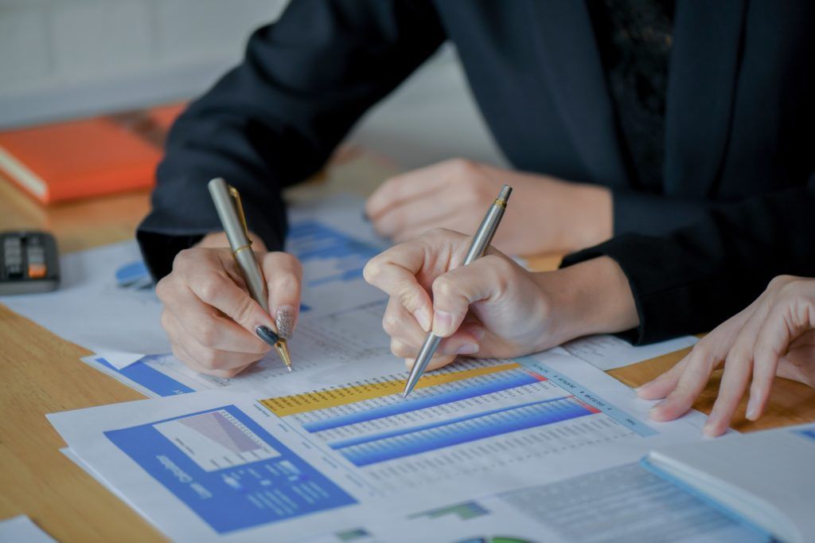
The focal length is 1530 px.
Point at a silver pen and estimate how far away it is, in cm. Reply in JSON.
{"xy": [472, 255], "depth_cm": 73.6}
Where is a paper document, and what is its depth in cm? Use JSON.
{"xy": [363, 447], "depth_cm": 67.3}
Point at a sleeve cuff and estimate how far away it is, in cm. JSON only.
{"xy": [647, 287], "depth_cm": 78.0}
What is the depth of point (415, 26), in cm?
102.8
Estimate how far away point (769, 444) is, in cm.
66.7
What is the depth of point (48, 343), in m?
0.78
